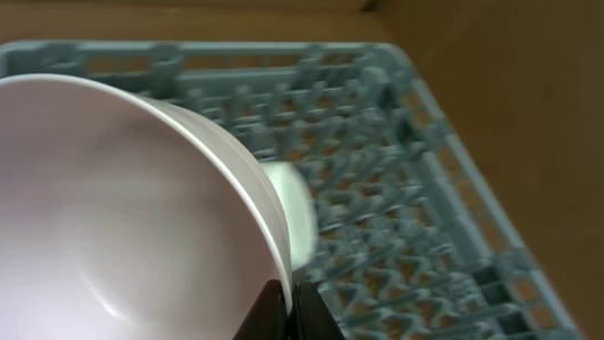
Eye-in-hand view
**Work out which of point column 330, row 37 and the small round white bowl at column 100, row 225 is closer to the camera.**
small round white bowl at column 100, row 225

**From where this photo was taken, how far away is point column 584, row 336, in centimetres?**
56.3

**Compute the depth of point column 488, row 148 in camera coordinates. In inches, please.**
25.0

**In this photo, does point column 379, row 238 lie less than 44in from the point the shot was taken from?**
yes

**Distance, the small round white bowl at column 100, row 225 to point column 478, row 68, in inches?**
25.3

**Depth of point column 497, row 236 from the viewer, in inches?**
18.1

